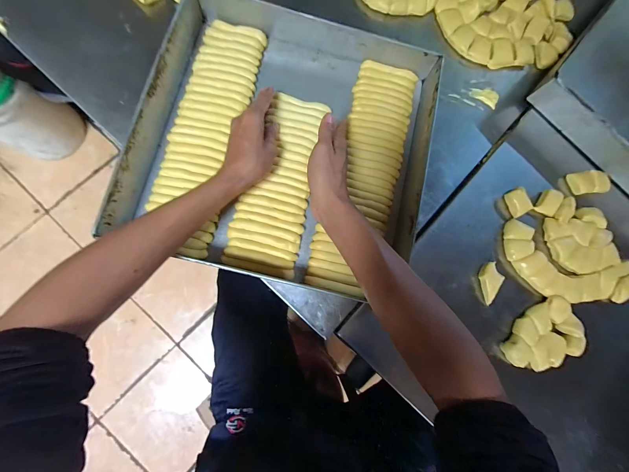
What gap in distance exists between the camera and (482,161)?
48.5 centimetres

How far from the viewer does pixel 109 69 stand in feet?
1.458

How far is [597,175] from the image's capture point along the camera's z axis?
47.4cm

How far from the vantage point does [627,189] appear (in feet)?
1.610

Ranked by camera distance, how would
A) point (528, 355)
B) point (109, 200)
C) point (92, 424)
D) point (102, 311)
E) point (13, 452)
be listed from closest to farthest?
point (13, 452)
point (102, 311)
point (109, 200)
point (528, 355)
point (92, 424)

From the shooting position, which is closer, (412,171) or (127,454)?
(412,171)

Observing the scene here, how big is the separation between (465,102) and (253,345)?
59.0 cm

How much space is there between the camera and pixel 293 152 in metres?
0.434

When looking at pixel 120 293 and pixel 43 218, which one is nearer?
pixel 120 293

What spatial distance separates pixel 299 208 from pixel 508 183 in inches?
14.53

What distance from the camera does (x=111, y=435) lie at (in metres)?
1.104

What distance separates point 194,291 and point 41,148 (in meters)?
0.839

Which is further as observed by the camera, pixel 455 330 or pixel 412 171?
pixel 412 171

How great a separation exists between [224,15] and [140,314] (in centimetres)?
116.2

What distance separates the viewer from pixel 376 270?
29.8cm

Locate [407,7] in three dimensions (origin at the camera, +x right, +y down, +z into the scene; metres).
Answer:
(0.171, -0.420, 0.501)

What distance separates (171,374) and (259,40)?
49.73 inches

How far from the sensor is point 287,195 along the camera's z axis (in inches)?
16.76

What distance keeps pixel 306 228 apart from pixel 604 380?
24.66 inches

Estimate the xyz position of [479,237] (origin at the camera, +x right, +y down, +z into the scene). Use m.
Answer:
(0.276, 0.003, 0.455)

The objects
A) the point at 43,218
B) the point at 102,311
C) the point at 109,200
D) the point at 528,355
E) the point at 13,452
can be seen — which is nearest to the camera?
the point at 13,452

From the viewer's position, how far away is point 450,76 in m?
0.496

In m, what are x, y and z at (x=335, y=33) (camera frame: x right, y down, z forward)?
(0.034, -0.332, 0.448)
